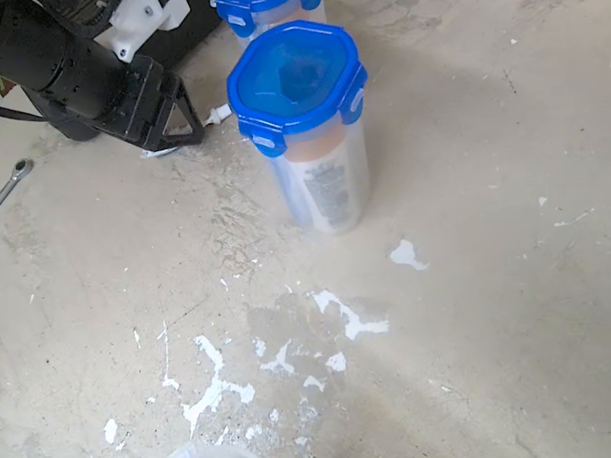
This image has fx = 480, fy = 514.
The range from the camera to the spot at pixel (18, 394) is 16 in.
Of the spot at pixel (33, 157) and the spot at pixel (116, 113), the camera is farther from the spot at pixel (33, 157).
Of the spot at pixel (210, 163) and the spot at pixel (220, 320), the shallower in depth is the spot at pixel (220, 320).
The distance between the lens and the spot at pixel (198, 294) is 16 in.
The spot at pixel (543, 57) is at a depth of 18 in.
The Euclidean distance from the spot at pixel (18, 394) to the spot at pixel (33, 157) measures 10 in.
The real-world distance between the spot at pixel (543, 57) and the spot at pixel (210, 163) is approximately 13 in.
